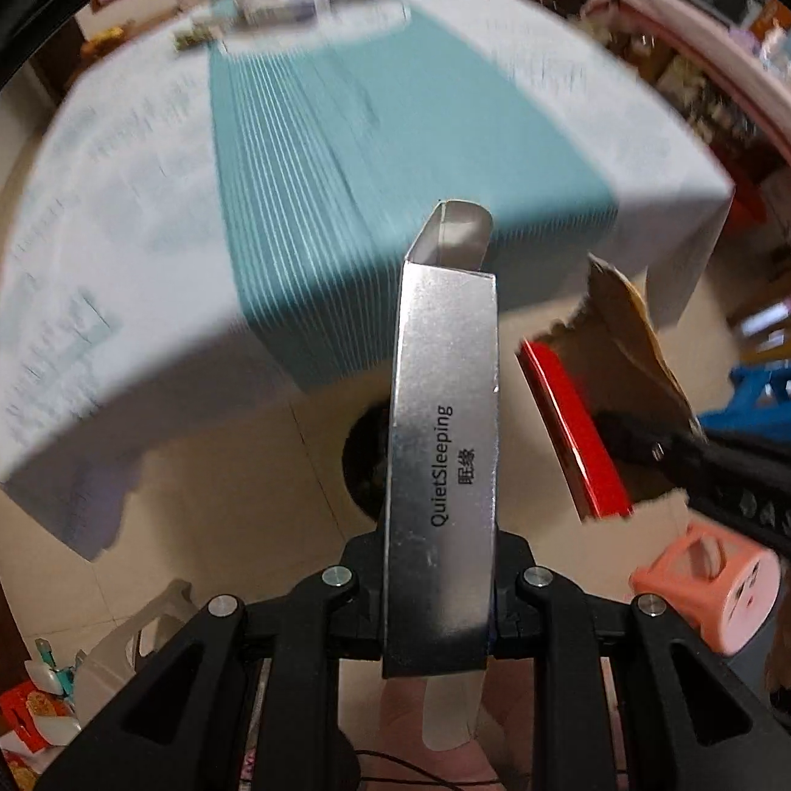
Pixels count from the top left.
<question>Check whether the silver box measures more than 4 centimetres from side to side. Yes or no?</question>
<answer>No.</answer>
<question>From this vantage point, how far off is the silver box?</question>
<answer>About 7.6 centimetres.</answer>
